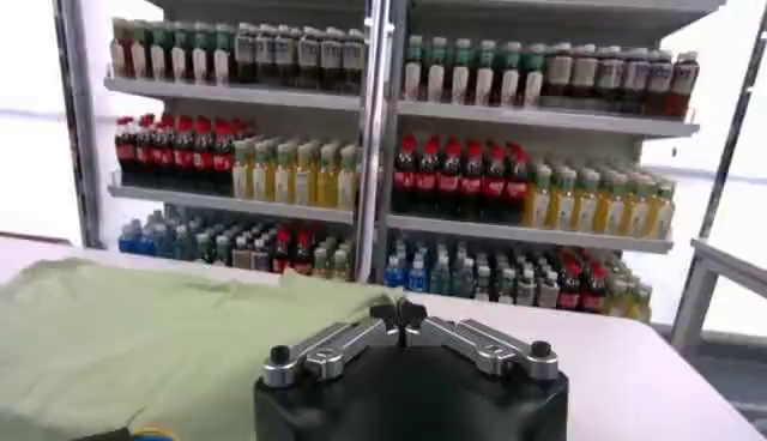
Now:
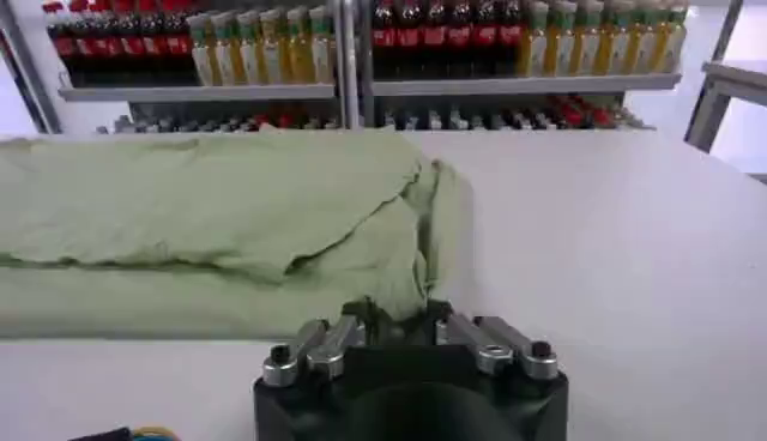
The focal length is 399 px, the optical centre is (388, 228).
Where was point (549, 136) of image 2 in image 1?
[540, 314]
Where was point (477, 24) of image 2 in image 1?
[488, 177]
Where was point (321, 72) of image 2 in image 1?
[343, 200]
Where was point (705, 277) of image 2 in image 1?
out of view
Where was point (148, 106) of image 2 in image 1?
[181, 206]
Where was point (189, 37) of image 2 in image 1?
[233, 157]
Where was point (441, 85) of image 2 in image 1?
[451, 226]
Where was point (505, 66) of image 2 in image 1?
[511, 215]
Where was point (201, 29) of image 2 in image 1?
[245, 152]
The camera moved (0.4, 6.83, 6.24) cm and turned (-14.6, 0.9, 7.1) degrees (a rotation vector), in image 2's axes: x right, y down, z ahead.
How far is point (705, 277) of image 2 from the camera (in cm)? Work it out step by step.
Same point in image 1: out of view, so can't triangulate
Depth: about 25.7 cm
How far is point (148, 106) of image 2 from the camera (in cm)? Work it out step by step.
Same point in image 1: (181, 206)
Lens distortion: small
Without the rotation = (181, 206) rotated by (14.6, -0.9, -7.1) degrees = (157, 128)
Parallax in y = 128 - 106 = 22 px
Pixels from centre = 128 - 228 = -100 px
Depth = (focal length * move down - pixels from centre * move ahead) / parallax = (399 * 6.83 - (-100) * 6.24) / 22 = (2725.17 - (-624)) / 22 = 3349.17 / 22 = 152.2 cm
